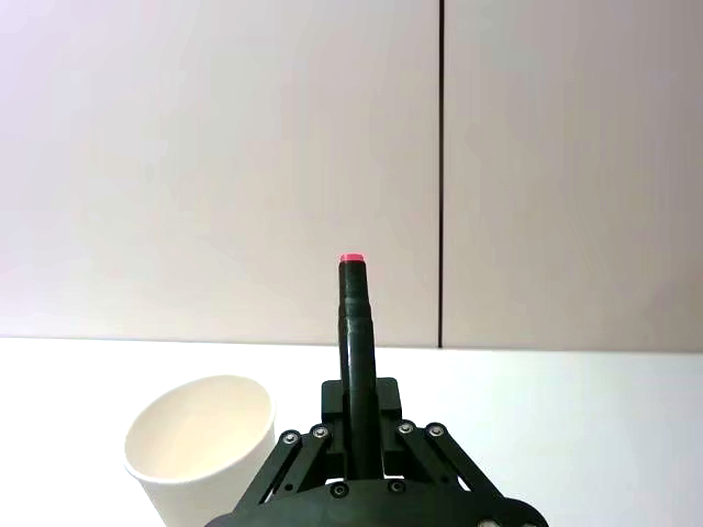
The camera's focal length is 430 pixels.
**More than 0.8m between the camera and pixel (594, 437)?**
No

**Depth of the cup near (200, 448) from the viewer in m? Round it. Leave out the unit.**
0.30

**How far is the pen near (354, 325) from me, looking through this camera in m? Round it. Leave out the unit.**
0.17

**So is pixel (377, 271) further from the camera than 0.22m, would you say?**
Yes

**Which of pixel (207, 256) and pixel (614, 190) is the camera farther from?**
pixel (207, 256)

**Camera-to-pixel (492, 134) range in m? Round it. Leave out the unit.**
0.39

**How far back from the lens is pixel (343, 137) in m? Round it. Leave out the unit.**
0.41

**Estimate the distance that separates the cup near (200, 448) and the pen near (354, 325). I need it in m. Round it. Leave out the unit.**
0.20

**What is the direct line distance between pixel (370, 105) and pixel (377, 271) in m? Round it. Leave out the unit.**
0.17

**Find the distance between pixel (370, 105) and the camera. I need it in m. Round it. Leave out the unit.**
0.40

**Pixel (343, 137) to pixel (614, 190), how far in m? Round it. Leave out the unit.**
0.25

